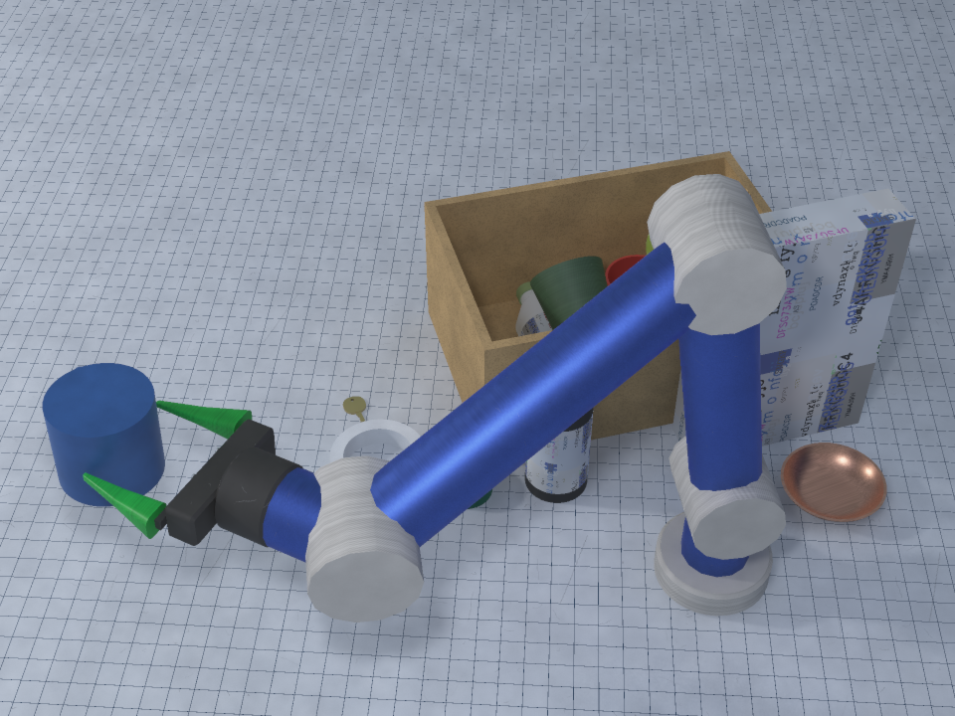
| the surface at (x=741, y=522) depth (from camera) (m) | 1.2 |
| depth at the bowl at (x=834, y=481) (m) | 1.4 |
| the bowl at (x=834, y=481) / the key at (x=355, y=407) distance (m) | 0.5 |
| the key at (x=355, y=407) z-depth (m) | 1.5 |
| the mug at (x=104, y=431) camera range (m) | 1.1 |
